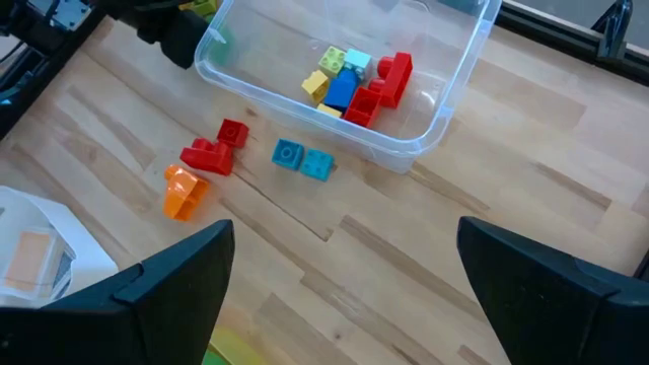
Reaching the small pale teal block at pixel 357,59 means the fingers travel 32 mm right, 55 mm up and 356 mm forward.
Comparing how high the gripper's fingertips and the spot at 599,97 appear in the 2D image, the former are lower.
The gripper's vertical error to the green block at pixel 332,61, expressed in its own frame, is 52 mm up.
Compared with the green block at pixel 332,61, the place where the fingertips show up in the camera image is lower.
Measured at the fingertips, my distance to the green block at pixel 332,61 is 378 mm.
